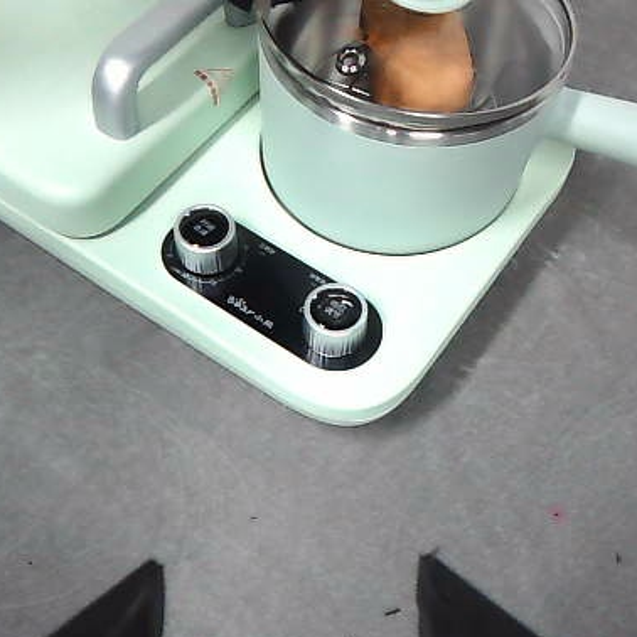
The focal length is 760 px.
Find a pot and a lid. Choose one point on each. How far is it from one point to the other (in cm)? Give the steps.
Pot: pixel (381, 177), depth ≈ 36.9 cm
Lid: pixel (406, 63), depth ≈ 37.1 cm
Gap in the image plane ≈ 5.7 cm
Depth gap = 37.1 − 36.9 = 0.2 cm
Straight-line distance = √(gap in the image plane² + depth gap²) = √(5.7² + 0.2²) = 5.7 cm
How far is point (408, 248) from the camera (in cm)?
41.6
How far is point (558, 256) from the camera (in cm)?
49.1
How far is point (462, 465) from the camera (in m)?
0.426
